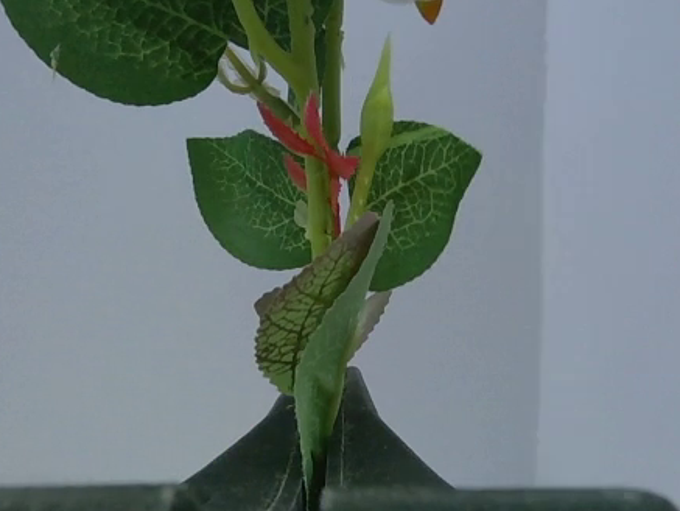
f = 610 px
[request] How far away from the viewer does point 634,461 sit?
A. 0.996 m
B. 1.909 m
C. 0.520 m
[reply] C
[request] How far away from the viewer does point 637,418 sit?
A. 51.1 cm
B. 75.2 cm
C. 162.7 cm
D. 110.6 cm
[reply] A
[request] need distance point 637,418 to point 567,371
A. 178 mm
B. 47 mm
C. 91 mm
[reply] C
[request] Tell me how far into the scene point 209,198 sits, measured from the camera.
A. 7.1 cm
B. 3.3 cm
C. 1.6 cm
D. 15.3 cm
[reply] D
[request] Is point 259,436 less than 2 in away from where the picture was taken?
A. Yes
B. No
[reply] B
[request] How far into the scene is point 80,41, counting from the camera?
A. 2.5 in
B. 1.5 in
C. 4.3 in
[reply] C
